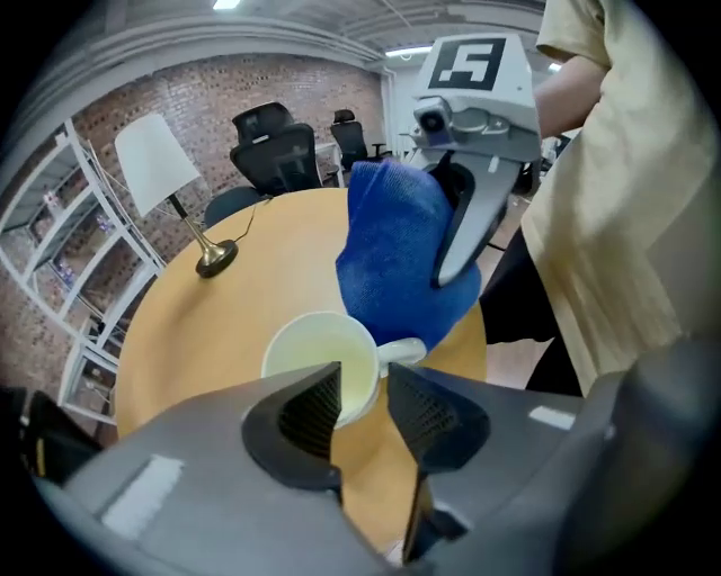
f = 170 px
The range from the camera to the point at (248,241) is 0.422 m.
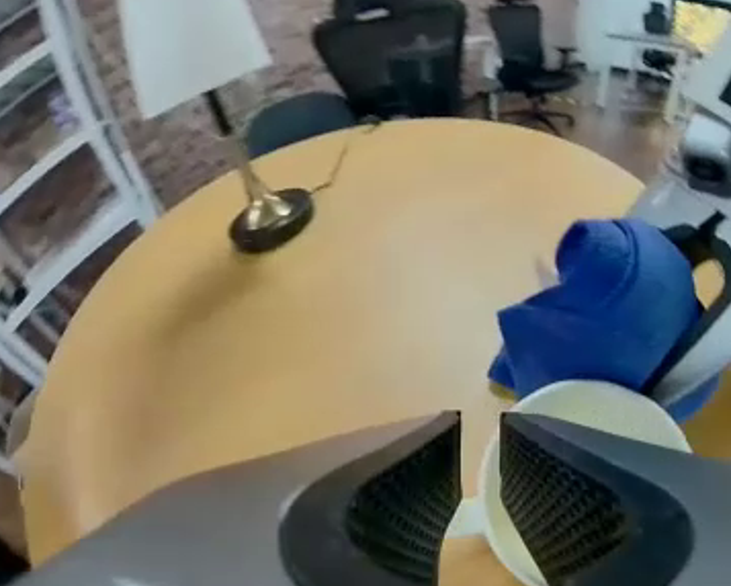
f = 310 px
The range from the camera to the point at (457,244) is 0.326 m.
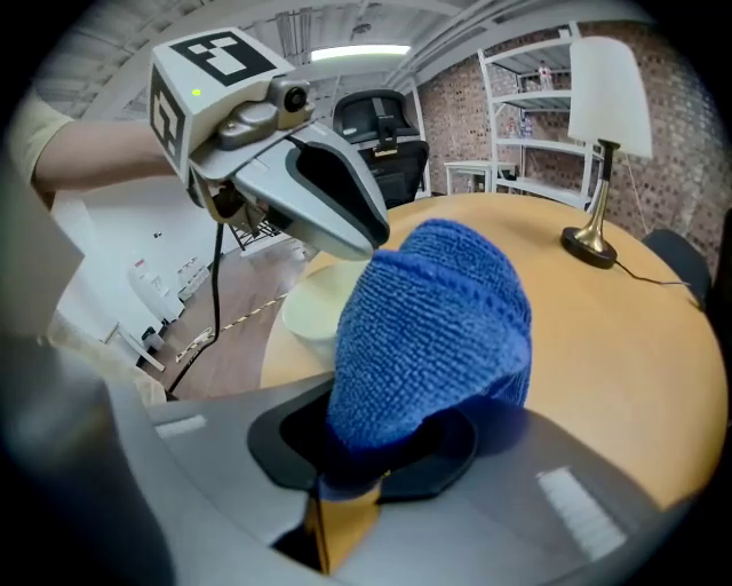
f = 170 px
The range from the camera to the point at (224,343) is 1.381 m.
